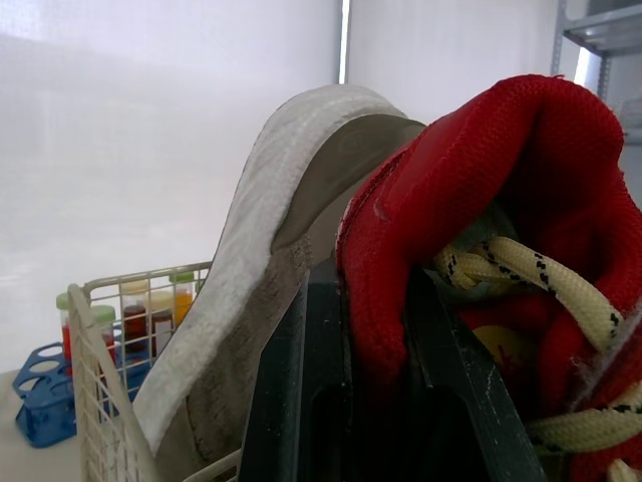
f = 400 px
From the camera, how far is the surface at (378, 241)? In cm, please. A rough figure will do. 7 cm
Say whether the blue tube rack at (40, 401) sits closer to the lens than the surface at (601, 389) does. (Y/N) N
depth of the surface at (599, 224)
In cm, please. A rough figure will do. 7 cm
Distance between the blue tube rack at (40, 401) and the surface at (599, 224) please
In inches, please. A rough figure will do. 22 in
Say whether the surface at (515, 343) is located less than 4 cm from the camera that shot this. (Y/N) N
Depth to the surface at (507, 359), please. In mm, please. 75 mm
